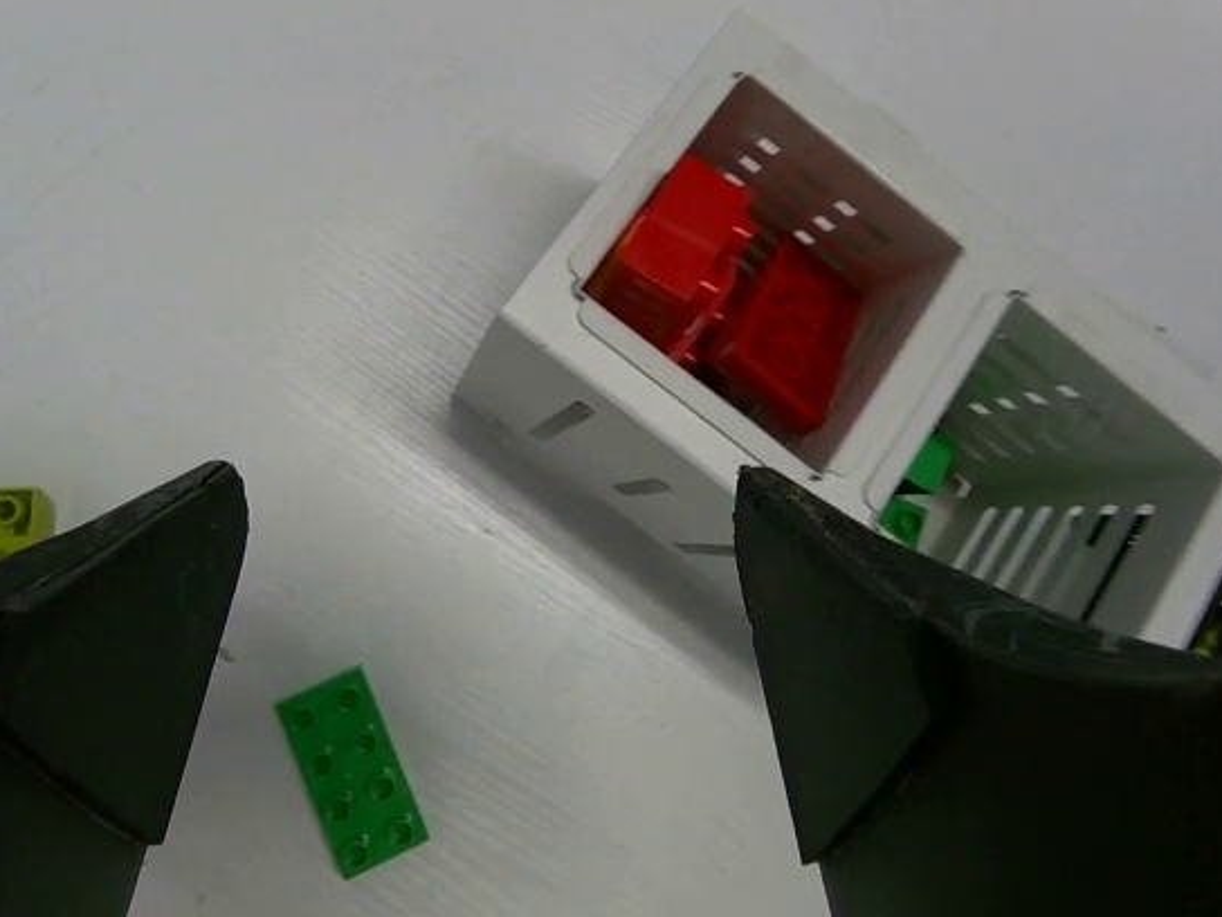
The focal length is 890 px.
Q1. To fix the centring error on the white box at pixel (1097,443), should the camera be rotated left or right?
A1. right

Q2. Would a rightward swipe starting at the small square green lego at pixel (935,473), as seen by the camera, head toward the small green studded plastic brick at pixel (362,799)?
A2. no

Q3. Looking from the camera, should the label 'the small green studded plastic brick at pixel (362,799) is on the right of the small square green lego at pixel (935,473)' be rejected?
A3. yes

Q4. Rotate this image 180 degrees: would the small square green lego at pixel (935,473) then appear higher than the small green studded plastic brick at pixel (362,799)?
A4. no

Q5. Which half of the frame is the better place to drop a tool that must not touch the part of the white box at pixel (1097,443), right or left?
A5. left

